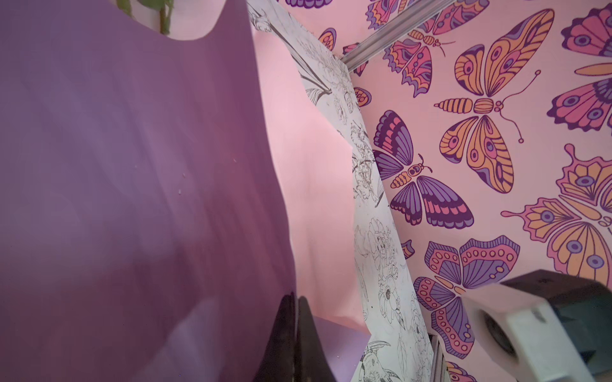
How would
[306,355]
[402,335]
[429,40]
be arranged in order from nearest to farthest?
[306,355], [402,335], [429,40]

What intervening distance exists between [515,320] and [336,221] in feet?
0.749

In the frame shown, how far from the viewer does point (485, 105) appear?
1.535ft

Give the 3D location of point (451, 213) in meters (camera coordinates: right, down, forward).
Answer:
(0.379, 0.060, 0.515)

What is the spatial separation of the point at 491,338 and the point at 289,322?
0.111 m

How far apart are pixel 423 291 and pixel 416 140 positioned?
36.8 centimetres

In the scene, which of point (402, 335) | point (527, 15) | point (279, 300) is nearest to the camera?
point (279, 300)

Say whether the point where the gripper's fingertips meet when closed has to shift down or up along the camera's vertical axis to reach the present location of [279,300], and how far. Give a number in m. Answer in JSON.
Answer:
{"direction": "down", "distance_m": 0.046}

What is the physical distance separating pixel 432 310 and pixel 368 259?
0.340 m

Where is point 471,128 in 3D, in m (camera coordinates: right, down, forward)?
(0.401, -0.123, 0.484)

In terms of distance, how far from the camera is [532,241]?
1.431ft

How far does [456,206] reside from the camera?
1.667 feet

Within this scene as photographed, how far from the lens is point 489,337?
0.361ft

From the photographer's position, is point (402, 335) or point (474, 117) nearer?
point (402, 335)

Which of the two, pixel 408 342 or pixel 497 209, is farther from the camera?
pixel 497 209

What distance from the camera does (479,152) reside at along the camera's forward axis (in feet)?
1.566

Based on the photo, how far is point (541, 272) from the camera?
109 millimetres

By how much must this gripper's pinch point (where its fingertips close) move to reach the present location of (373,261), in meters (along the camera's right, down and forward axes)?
(0.141, 0.074, 0.286)

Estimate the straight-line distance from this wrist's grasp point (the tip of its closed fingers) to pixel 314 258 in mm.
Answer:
165

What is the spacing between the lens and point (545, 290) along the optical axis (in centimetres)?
9.9

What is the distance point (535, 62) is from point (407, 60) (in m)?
0.236

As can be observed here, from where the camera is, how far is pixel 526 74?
1.409 ft

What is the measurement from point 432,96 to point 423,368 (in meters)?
0.559

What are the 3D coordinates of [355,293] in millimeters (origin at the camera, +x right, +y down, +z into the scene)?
(88, 143, 306)

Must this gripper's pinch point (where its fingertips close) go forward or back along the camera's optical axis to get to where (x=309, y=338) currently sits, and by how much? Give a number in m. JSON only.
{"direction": "back", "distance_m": 0.025}

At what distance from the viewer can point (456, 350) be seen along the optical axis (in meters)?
0.524

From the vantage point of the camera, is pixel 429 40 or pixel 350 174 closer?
pixel 350 174
